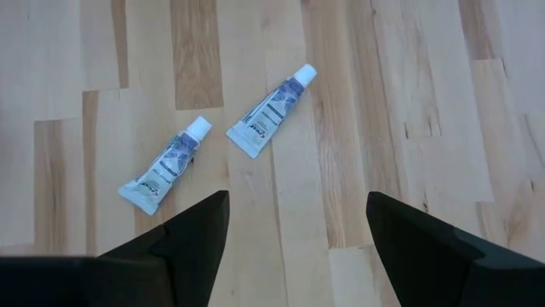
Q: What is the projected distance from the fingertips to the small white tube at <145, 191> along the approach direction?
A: 12.2 centimetres.
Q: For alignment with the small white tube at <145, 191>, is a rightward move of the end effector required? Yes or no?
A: No.
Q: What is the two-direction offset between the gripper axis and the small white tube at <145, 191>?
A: Left 12.4 centimetres, down 6.0 centimetres.
